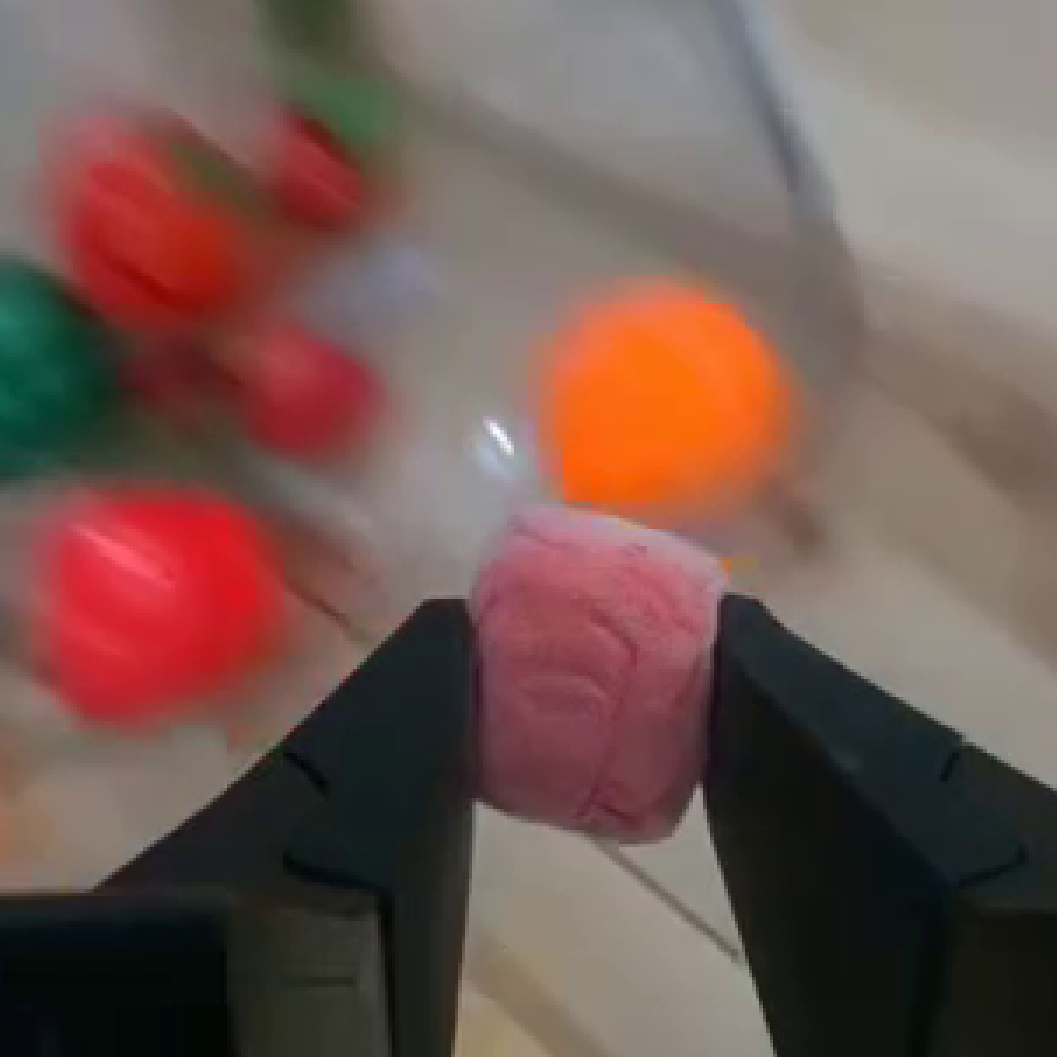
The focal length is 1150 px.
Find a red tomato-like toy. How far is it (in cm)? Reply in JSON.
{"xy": [162, 575], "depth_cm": 25.5}
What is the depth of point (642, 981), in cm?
24.5
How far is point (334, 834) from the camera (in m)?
0.063
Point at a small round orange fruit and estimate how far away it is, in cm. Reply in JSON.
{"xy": [666, 390], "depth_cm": 22.1}
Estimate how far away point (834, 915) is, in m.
0.074
